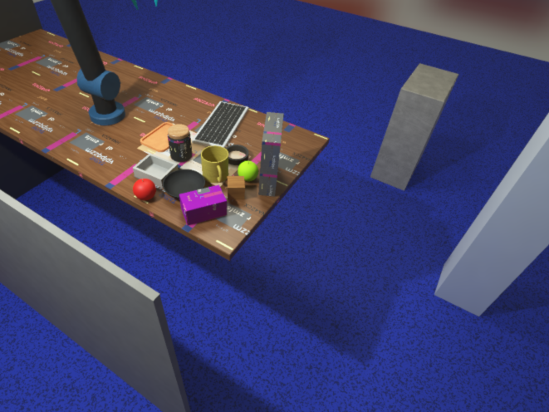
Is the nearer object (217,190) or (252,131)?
(217,190)

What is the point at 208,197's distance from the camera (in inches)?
44.47

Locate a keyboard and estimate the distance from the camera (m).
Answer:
[220, 125], 1.480 m

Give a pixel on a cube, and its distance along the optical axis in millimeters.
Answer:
[236, 188], 1185 millimeters

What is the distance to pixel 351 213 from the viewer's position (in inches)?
97.76

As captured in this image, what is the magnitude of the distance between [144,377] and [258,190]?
2.577ft

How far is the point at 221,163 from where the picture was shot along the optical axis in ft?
3.99

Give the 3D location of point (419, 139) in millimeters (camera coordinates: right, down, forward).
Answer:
(897, -413, 2390)

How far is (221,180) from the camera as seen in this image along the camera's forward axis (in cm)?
121.9

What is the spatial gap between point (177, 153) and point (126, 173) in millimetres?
187

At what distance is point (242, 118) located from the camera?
1.55 meters

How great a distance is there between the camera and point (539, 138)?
147.9cm

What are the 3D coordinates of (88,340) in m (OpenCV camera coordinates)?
(-0.761, 0.547, 1.499)

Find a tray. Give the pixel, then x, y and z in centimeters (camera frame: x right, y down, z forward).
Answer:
[157,138], at (-45.0, -26.0, 141.3)

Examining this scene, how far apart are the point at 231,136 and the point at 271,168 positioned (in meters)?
0.36

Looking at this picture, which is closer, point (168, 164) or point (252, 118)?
point (168, 164)

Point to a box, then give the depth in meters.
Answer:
(270,154), 1.120 meters

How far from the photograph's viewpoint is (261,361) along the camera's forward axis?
176.5cm

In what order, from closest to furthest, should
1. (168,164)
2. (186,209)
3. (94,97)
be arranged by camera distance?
(186,209)
(168,164)
(94,97)

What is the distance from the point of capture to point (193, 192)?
1.14 meters

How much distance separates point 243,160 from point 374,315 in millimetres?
1157
